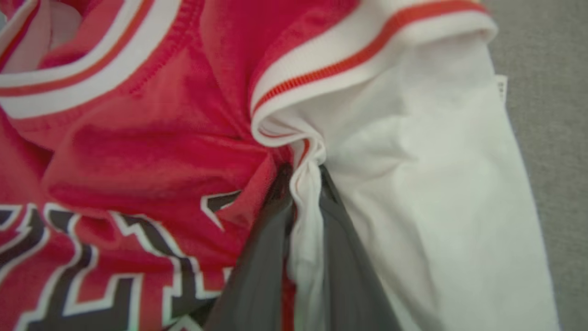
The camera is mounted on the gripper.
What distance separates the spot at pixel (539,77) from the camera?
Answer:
about 0.102 m
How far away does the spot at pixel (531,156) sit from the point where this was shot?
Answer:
about 0.092 m
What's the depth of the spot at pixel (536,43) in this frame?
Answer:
about 0.107 m
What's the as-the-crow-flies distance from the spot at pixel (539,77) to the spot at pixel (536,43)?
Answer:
about 0.021 m
